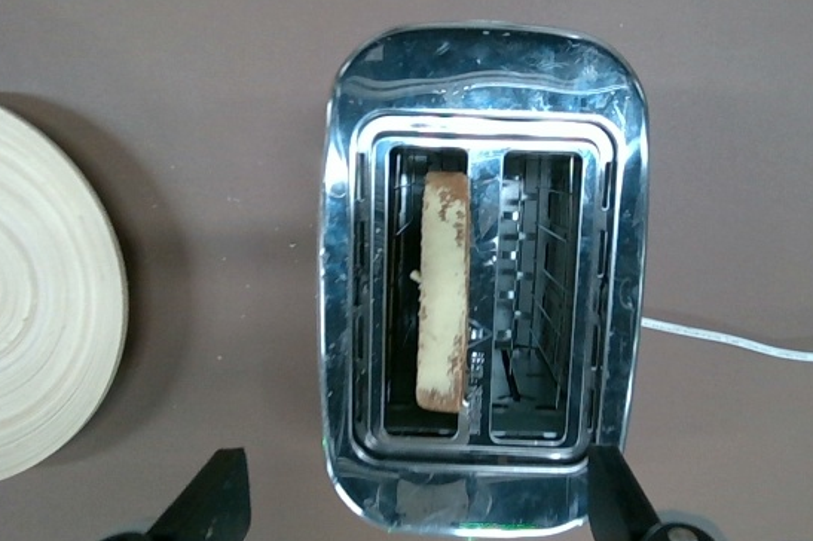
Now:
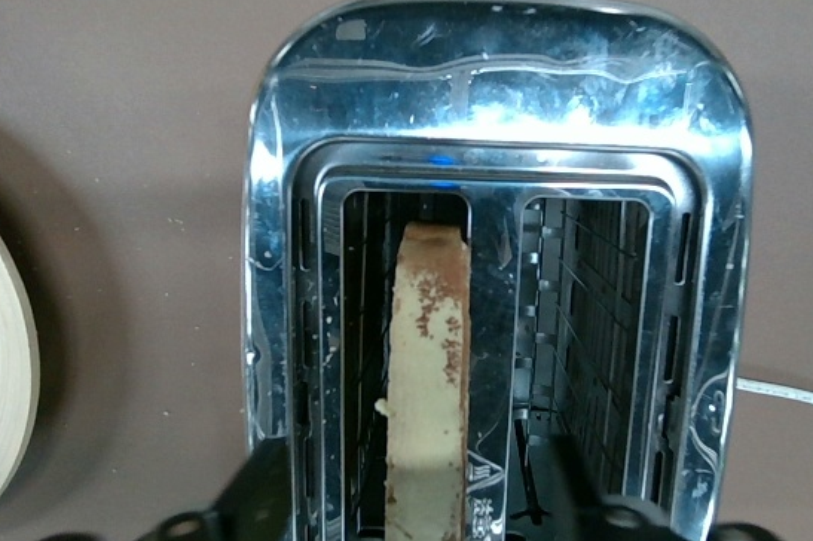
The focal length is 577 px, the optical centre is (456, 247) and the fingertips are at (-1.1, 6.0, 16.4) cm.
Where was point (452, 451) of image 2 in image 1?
[460, 285]
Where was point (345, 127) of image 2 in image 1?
[390, 106]
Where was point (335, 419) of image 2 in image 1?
[379, 299]
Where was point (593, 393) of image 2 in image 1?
[560, 313]
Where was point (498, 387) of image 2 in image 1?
[487, 275]
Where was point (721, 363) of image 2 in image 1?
[632, 259]
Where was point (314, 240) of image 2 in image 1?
[368, 179]
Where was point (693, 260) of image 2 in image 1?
[613, 193]
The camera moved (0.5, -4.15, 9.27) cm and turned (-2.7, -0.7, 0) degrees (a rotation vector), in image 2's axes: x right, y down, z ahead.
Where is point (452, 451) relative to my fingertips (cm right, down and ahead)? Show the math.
Match in image 1: (460, 285)
Lens distortion: small
With the camera's turn undone = (460, 285) rotated by (2.7, 0.7, 0) degrees = (467, 258)
Shift in y = 258 − 451 = -193 px
Pixels from centre = 258 − 247 = 11 px
Depth = (focal length × move down − pixels from centre × move ahead) / shift = (577 × (-4.15) − 11 × 9.27) / (-193) = (-2394.55 − 101.97) / (-193) = -2496.52 / (-193) = 12.9 cm
Right of the camera = (x − centre x) × depth / focal length = (452 − 456) × 12.9 / 577 = -0.1 cm
Down from the camera = (y − centre y) × depth / focal length = (451 − 247) × 12.9 / 577 = 4.6 cm
From the fingertips = (right, down, depth) − fingertips = (-0.1, 4.6, 12.9) − (-1.1, 6.0, 16.4) = (1.0, -1.4, -3.5) cm
Between the fingers? maybe
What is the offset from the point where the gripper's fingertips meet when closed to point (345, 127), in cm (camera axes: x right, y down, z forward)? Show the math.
Match in image 1: (390, 106)
Lens distortion: small
With the camera's turn undone = (390, 106) rotated by (2.7, 0.7, 0) degrees = (396, 77)
Shift in x = 396 − 345 = 51 px
Pixels from centre = 396 − 456 = -60 px
Depth = (focal length × move right − pixels from centre × move ahead) / shift = (577 × 0.5 − (-60) × 9.27) / 51 = (288.5 − (-556.2)) / 51 = 844.7 / 51 = 16.6 cm
Right of the camera = (x − centre x) × depth / focal length = (345 − 456) × 16.6 / 577 = -3.2 cm
Down from the camera = (y − centre y) × depth / focal length = (127 − 247) × 16.6 / 577 = -3.5 cm
From the fingertips = (right, down, depth) − fingertips = (-3.2, -3.5, 16.6) − (-1.1, 6.0, 16.4) = (-2.1, -9.5, 0.2) cm
Between the fingers? no
